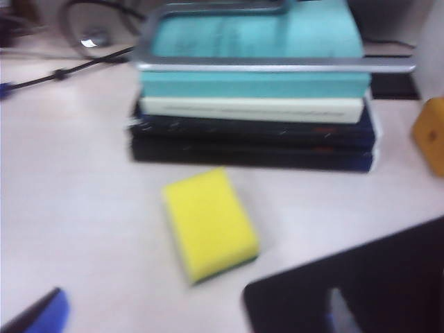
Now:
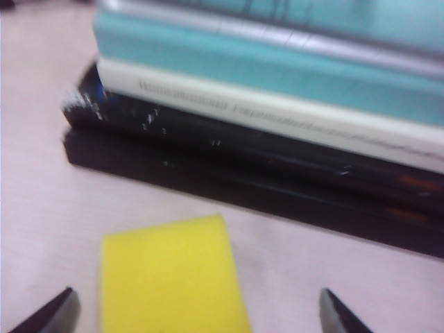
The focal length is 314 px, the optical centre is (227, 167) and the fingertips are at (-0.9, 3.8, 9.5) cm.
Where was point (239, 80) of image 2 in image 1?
[219, 94]
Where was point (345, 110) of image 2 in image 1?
[277, 99]
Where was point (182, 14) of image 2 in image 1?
[183, 65]
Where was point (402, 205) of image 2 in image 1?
[318, 144]
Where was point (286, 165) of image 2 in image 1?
[251, 135]
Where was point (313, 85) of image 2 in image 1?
[258, 88]
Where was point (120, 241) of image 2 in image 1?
[174, 186]
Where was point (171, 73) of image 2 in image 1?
[182, 98]
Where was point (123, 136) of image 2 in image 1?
[161, 137]
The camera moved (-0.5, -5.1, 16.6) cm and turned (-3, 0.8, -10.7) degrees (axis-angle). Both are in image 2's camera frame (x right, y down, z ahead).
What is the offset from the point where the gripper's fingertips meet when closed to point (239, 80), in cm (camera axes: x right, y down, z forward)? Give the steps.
In image 1: (219, 94)
Lens distortion: small
Without the rotation = (219, 94) rotated by (3, -0.8, 10.7) degrees = (230, 76)
Parallax in x = 230 - 239 = -9 px, too small to triangulate
Estimated depth: about 19.6 cm
Right of the camera = (x - centre x) * depth / focal length = (239 - 227) * 19.6 / 314 = 0.7 cm
Down from the camera = (y - centre y) * depth / focal length = (80 - 167) * 19.6 / 314 = -5.4 cm
Offset = (right, down, depth) - fingertips = (0.7, -5.4, 19.6) - (-0.9, 3.8, 9.5) = (1.6, -9.2, 10.1) cm
Between the fingers? no
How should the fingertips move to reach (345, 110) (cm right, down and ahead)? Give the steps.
In image 1: (277, 99)
Lens distortion: small
Without the rotation = (277, 99) rotated by (3, -0.8, 10.7) degrees = (287, 92)
Parallax in x = 287 - 345 = -58 px
Pixels from centre = 287 - 227 = 60 px
Depth = (focal length * move right - pixels from centre * move ahead) / parallax = (314 * (-0.5) - 60 * 16.6) / (-58) = (-157 - 996) / (-58) = -1153 / (-58) = 19.9 cm
Right of the camera = (x - centre x) * depth / focal length = (345 - 227) * 19.9 / 314 = 7.5 cm
Down from the camera = (y - centre y) * depth / focal length = (110 - 167) * 19.9 / 314 = -3.6 cm
Offset = (right, down, depth) - fingertips = (7.5, -3.6, 19.9) - (-0.9, 3.8, 9.5) = (8.4, -7.4, 10.4) cm
Between the fingers? no
